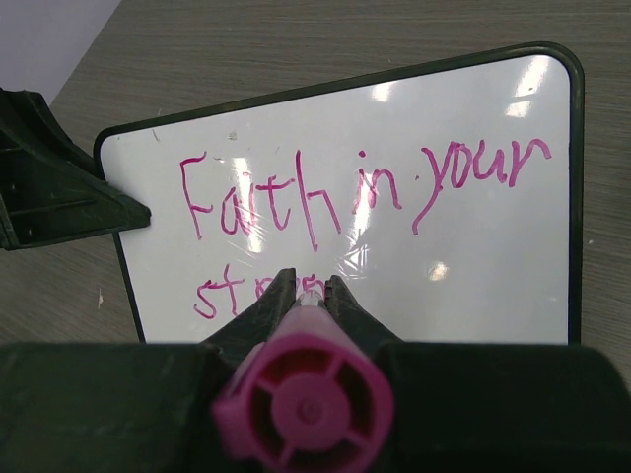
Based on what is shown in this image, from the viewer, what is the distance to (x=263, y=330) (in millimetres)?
89

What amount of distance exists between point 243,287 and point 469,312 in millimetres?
142

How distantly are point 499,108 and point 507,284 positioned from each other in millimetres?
89

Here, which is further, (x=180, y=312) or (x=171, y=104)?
(x=171, y=104)

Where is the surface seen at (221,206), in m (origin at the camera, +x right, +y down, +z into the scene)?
(-0.062, -0.019, 0.249)

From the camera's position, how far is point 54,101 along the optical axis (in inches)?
23.32

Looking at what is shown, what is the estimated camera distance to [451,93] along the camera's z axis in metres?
0.19

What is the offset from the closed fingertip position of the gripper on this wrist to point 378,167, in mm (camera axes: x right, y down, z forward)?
(36, -55, 60)

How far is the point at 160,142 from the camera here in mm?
252

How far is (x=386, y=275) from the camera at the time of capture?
223 millimetres

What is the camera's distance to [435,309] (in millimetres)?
218

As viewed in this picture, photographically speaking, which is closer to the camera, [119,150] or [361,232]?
[361,232]

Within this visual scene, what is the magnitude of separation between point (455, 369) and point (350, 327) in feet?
0.19

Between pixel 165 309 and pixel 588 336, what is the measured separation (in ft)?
0.96

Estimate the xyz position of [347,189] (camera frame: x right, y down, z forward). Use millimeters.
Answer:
(17, -26, 218)

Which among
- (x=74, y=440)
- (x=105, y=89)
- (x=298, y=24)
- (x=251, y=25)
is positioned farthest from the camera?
(x=105, y=89)

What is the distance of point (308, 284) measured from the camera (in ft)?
0.79

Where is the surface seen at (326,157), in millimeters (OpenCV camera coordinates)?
(5, -44, 217)

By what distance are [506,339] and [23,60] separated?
74.7 centimetres

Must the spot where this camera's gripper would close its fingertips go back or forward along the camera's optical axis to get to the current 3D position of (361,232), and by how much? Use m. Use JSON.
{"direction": "forward", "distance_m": 0.072}

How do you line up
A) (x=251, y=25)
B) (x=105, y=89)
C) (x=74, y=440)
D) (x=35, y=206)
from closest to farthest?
1. (x=74, y=440)
2. (x=35, y=206)
3. (x=251, y=25)
4. (x=105, y=89)

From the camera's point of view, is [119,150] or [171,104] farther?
[171,104]

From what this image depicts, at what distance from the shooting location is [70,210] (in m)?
0.25

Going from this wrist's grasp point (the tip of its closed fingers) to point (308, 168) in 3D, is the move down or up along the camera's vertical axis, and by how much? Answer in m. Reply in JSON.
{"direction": "up", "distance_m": 0.057}

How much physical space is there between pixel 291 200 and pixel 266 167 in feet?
0.08

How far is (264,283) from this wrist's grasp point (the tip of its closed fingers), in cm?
10.8

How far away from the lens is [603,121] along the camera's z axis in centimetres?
29.5
